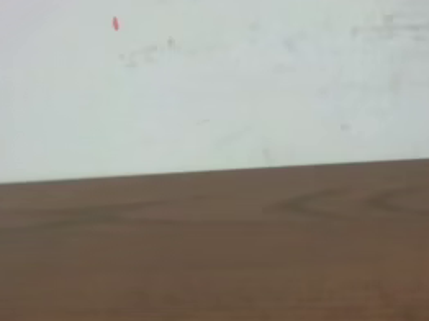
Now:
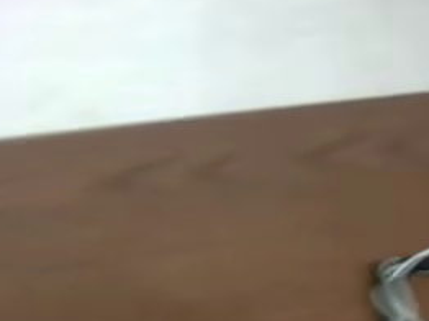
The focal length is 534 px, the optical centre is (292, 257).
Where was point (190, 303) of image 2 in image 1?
[360, 305]
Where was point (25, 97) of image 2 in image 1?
[223, 136]
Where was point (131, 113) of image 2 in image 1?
[313, 156]
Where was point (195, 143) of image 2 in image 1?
[372, 182]
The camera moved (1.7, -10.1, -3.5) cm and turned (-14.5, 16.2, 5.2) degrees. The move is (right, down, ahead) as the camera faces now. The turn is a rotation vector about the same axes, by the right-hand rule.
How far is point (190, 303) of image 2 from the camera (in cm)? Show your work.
In image 1: (360, 305)
Lens distortion: small
Corrected for the turn = (360, 305) rotated by (14.5, -16.2, -5.2) degrees = (205, 169)
Parallax in y = 169 - 303 = -134 px
Pixels from centre = 169 - 257 = -88 px
Depth = (focal length × move down - pixels from centre × move ahead) / parallax = (534 × (-10.1) - (-88) × (-3.5)) / (-134) = (-5393.4 - 308) / (-134) = -5701.4 / (-134) = 42.5 cm
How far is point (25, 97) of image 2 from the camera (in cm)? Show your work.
In image 1: (223, 136)
Lens distortion: small
Corrected for the turn = (223, 136) rotated by (14.5, -16.2, -5.2) degrees = (22, -22)
Parallax in y = -22 - 97 = -119 px
Pixels from centre = -22 - 257 = -279 px
Depth = (focal length × move down - pixels from centre × move ahead) / parallax = (534 × (-10.1) - (-279) × (-3.5)) / (-119) = (-5393.4 - 976.5) / (-119) = -6369.9 / (-119) = 53.5 cm
